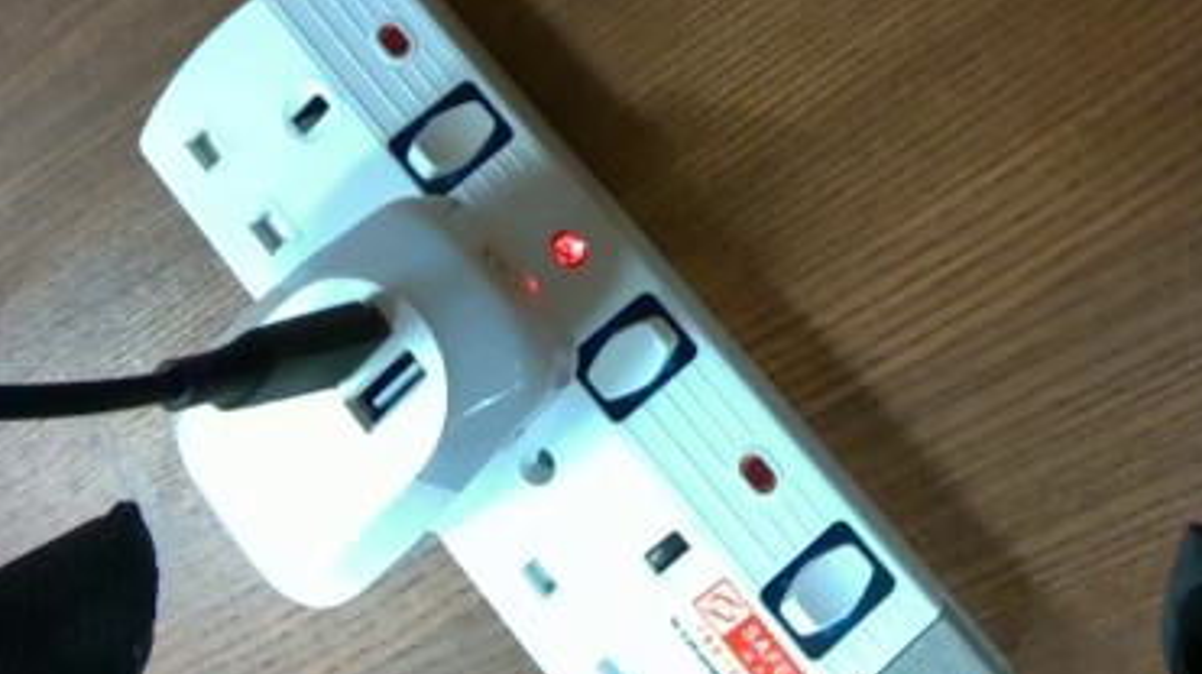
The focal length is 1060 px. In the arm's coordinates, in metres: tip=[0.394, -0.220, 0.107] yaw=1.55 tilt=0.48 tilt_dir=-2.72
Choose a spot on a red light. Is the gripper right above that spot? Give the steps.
Red light: at (565, 244)
Spot straight below the gripper: (790, 364)
Offset right in the image ≈ -0.041 m
Offset up in the image ≈ 0.024 m
Image right, in the arm's axes = (cos(yaw), sin(yaw)) = (cos(1.55), sin(1.55)) = (0.021, 1.000)
Image up, in the arm's axes = (-sin(yaw), cos(yaw)) = (-1.000, 0.021)
Move = offset right · image right + offset up · image up = -0.041 · (0.021, 1.000) + 0.024 · (-1.000, 0.021) = (-0.025, -0.040) m
Goal = tip + move = (0.394, -0.220) + (-0.025, -0.040) = (0.369, -0.260) m
Length of the move = √((-0.025)² + (-0.040)²) = 0.047 m
Lined up (within 0.02 m)? 0.047 ≥ 0.02, so no
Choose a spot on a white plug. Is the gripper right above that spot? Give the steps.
White plug: at (335, 468)
Spot straight below the gripper: (790, 364)
Offset right in the image ≈ -0.068 m
Offset up in the image ≈ -0.010 m
Image right, in the arm's axes = (cos(yaw), sin(yaw)) = (cos(1.55), sin(1.55)) = (0.021, 1.000)
Image up, in the arm's axes = (-sin(yaw), cos(yaw)) = (-1.000, 0.021)
Move = offset right · image right + offset up · image up = -0.068 · (0.021, 1.000) + (-0.010) · (-1.000, 0.021) = (0.009, -0.068) m
Goal = tip + move = (0.394, -0.220) + (0.009, -0.068) = (0.403, -0.288) m
Length of the move = √(0.009² + (-0.068)²) = 0.069 m
Lined up (within 0.02 m)? 0.069 ≥ 0.02, so no
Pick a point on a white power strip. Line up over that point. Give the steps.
White power strip: at (746, 633)
Spot straight below the gripper: (790, 364)
Offset right in the image ≈ -0.005 m
Offset up in the image ≈ -0.044 m
Image right, in the arm's axes = (cos(yaw), sin(yaw)) = (cos(1.55), sin(1.55)) = (0.021, 1.000)
Image up, in the arm's axes = (-sin(yaw), cos(yaw)) = (-1.000, 0.021)
Move = offset right · image right + offset up · image up = -0.005 · (0.021, 1.000) + (-0.044) · (-1.000, 0.021) = (0.044, -0.006) m
Goal = tip + move = (0.394, -0.220) + (0.044, -0.006) = (0.438, -0.226) m
Length of the move = √(0.044² + (-0.006)²) = 0.044 m
Lined up before the move (within 0.02 m)? 0.044 ≥ 0.02, so no
